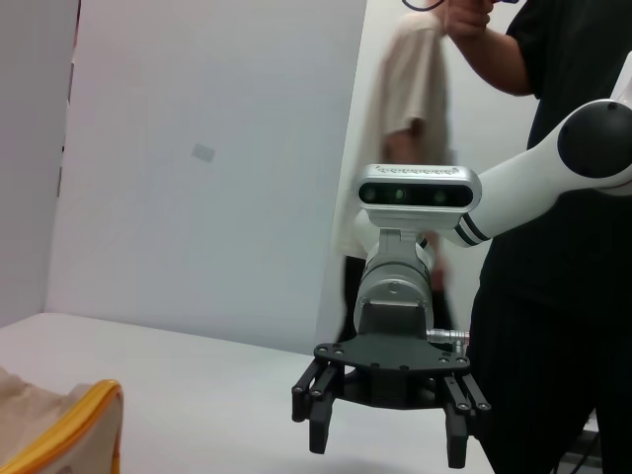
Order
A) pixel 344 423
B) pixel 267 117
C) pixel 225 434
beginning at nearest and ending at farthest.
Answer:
pixel 225 434 < pixel 344 423 < pixel 267 117

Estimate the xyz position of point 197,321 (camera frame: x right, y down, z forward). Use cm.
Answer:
(-16.5, 12.1, 89.1)

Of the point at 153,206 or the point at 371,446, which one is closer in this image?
the point at 371,446

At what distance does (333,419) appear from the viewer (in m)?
0.65

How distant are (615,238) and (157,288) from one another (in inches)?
23.93

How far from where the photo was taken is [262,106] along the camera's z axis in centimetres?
86.0

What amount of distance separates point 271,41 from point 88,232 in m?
0.38

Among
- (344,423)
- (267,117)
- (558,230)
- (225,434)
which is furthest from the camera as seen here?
(267,117)

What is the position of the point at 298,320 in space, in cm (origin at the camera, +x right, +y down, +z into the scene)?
(-1.6, 11.9, 88.6)

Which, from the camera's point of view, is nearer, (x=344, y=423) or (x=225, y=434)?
(x=225, y=434)

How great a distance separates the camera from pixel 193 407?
631 mm

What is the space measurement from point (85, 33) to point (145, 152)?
0.19 m

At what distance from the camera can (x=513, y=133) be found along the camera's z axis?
1364mm

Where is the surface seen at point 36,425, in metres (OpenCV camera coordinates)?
(-0.135, 0.091, 0.299)

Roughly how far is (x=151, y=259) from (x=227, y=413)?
335 mm

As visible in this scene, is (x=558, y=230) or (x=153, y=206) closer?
(x=558, y=230)

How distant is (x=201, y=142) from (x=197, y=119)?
0.03m

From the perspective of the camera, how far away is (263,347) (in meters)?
0.88

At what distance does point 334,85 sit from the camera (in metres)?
0.85

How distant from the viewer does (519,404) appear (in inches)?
30.82

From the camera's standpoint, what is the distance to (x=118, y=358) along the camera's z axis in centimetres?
73.9

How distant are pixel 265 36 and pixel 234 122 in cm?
12.8

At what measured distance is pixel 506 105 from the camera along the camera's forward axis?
135.6cm
